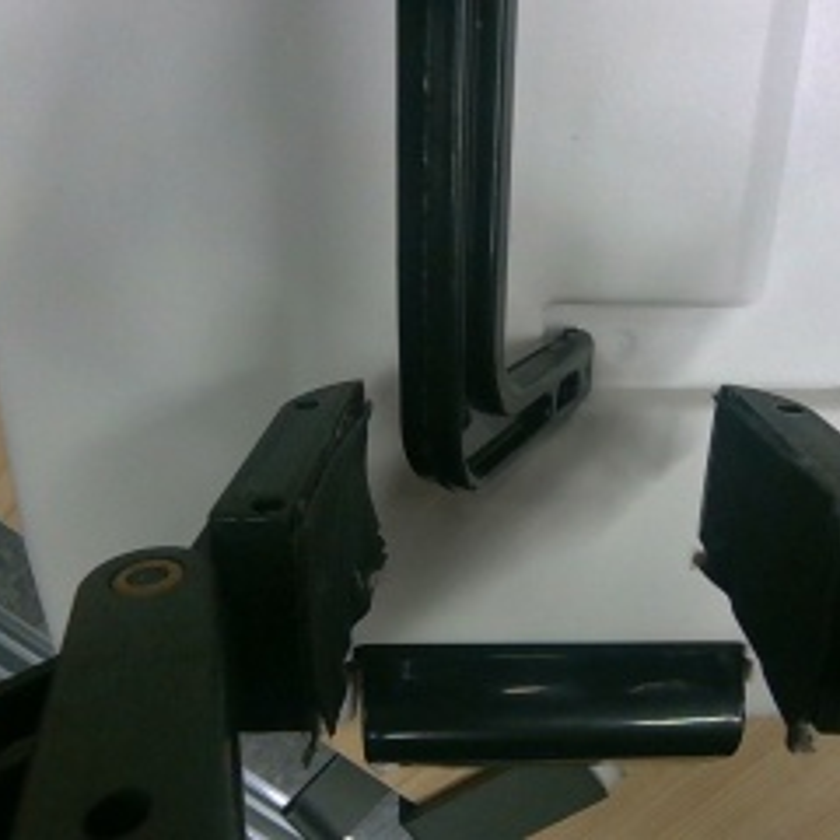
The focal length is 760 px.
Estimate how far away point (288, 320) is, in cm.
11.5
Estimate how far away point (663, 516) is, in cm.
13.0
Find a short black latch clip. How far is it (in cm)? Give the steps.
Pixel: (551, 701)
Edge pixels: (362, 705), (744, 701)
Size in the image = sqrt((744 - 362)^2 + (705 - 701)^2) = 382 px
True size ≈ 6.8 cm
Depth = focal length * true size / size in the image = 760 * 6.8 / 382 = 13.5 cm
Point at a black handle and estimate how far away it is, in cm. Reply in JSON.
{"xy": [453, 246], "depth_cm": 6.9}
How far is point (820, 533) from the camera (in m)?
0.075
